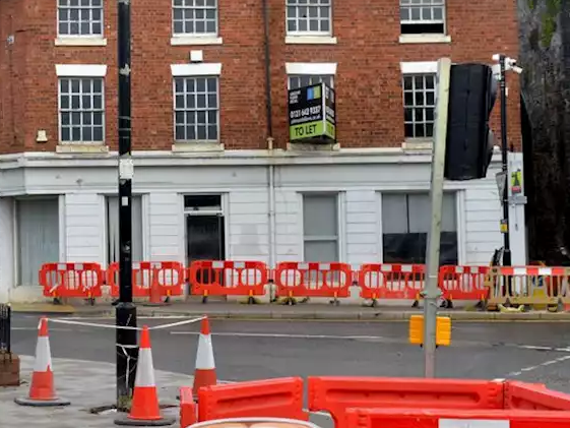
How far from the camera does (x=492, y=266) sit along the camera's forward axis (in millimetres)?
30500

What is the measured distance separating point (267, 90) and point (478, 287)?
8183 mm

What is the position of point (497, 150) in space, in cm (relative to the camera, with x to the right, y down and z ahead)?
(622, -184, 3666)

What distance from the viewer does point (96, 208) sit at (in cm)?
3338

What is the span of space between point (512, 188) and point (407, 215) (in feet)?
10.8

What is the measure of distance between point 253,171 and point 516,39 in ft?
28.3

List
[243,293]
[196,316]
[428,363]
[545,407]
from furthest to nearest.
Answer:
[243,293], [196,316], [428,363], [545,407]

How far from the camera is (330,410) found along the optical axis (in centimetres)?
603

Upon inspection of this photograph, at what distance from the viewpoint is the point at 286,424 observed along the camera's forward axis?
15.6 feet

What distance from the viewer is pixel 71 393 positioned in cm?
1372

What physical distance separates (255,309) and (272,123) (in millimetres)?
6952

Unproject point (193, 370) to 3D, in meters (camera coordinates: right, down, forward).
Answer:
(-1.26, 2.16, 16.58)

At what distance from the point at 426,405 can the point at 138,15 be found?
94.5ft

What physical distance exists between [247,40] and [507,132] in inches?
305

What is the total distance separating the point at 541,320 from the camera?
1070 inches

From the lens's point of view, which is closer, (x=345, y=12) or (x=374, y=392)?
(x=374, y=392)

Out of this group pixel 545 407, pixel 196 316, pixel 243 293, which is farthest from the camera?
pixel 243 293

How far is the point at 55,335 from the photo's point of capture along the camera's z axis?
70.9 feet

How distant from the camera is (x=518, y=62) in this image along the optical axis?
39691 millimetres

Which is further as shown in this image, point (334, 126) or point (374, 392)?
point (334, 126)

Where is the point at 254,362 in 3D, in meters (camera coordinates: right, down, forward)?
(-0.44, 2.15, 17.45)

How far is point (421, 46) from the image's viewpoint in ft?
115

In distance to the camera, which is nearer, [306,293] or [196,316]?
[196,316]
